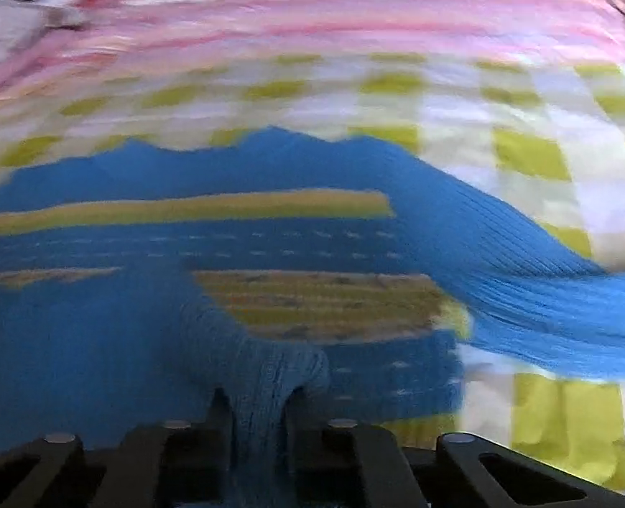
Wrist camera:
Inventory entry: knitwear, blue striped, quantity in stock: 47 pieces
<question>What distance is the spot at pixel column 429, row 140 from the camera at (inches)?</question>
<answer>Approximately 15.4 in.</answer>
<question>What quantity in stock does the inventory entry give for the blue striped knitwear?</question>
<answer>47 pieces</answer>
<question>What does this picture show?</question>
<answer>Your gripper is at a blue knitted garment with yellowish-green and brown stripes, spread out on a checked cloth.</answer>
<question>The sweater near column 188, row 249 nearer to the lens than the spot at pixel column 365, row 149?</question>
<answer>yes</answer>
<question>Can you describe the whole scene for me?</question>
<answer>A blue knitted garment with yellowish-green and brown stripes lies on a green and white checked cloth, with one sleeve stretched out to the right. Behind it is a pink streaked fabric, with something greyish in the top left corner. Your black gripper fingers are at the bottom, with a bunched-up fold of the blue knit between them.</answer>
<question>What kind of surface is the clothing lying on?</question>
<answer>It is lying on a green and white checked cloth that looks like bedding.</answer>
